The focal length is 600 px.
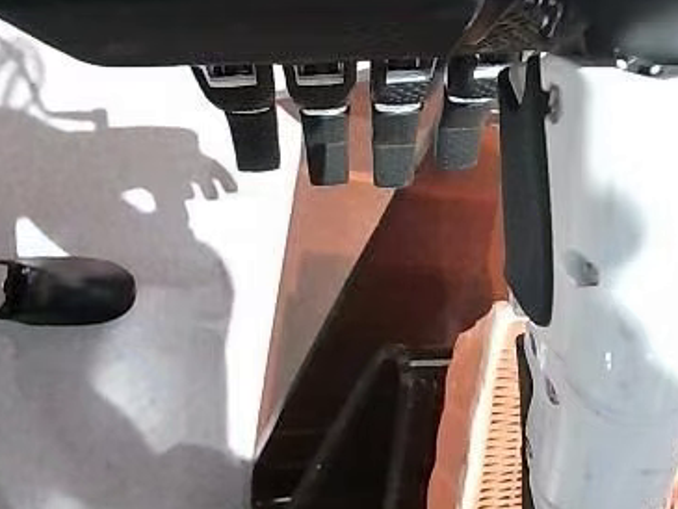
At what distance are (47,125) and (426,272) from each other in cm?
41.1

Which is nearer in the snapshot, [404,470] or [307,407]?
[404,470]

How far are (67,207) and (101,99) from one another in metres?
0.105

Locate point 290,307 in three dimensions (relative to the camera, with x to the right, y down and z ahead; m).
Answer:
(-0.050, 0.055, 0.634)

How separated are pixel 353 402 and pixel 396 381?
5.7 cm

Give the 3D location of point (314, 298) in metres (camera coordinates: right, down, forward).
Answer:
(-0.025, 0.046, 0.644)

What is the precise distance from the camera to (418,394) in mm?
357

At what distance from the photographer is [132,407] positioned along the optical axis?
22.64 inches

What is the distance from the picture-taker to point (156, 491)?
58.4 cm

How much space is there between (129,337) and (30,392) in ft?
0.298

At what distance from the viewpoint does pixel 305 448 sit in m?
0.552

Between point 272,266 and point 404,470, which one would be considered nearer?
point 404,470

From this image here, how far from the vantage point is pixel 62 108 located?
1.805 feet

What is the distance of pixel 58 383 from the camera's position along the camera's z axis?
21.70 inches

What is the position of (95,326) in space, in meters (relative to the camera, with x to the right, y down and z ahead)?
(-0.222, 0.065, 0.562)

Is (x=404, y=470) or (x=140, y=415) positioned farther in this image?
(x=140, y=415)

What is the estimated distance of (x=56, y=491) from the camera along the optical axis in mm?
552

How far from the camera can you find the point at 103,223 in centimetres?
56.4

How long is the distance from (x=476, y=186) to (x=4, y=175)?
489 mm

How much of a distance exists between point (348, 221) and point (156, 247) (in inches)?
7.95

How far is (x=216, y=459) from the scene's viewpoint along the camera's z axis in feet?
1.986
